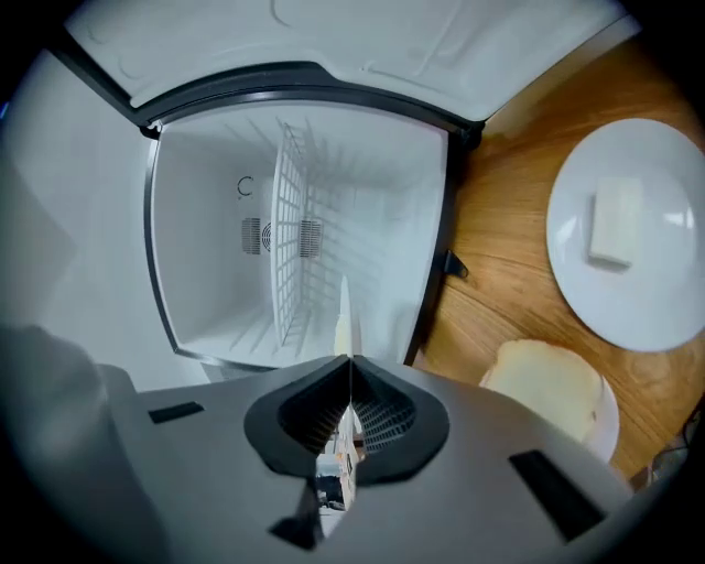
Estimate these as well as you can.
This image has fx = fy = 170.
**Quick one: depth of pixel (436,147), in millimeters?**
The depth is 180 millimeters.

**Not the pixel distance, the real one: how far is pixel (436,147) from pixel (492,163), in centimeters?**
Best guess: 7.8 centimeters.

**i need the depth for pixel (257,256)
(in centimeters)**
Around 38.2 centimeters.

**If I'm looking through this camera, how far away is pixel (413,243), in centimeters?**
Looks like 25.4 centimeters.

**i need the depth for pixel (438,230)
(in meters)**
0.210 meters or so.

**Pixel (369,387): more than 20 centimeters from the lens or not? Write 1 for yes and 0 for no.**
0

